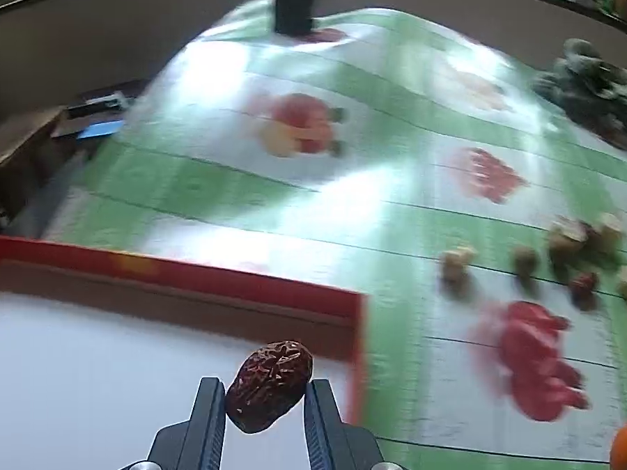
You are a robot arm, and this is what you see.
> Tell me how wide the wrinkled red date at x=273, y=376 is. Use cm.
Approximately 2cm.
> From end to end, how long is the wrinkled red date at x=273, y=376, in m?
Roughly 0.03m at its longest.
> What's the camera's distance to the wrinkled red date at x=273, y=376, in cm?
Depth: 12cm.
